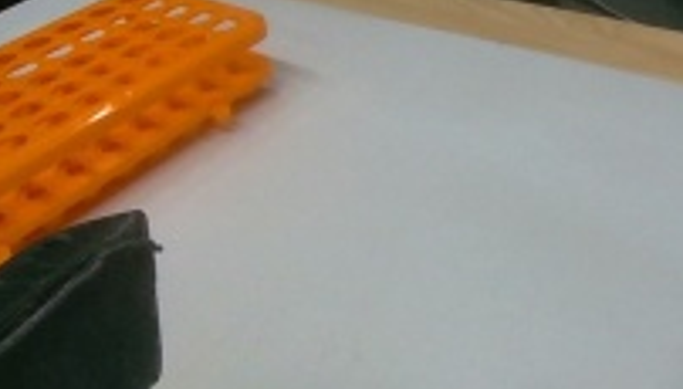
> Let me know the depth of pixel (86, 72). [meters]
Roughly 0.411 m
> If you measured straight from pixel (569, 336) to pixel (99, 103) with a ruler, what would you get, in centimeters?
Roughly 25.4 cm
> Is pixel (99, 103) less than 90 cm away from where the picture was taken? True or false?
True
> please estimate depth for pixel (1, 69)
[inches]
Roughly 17.0 in
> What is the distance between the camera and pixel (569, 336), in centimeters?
Roughly 27.5 cm
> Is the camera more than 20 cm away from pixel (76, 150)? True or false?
True
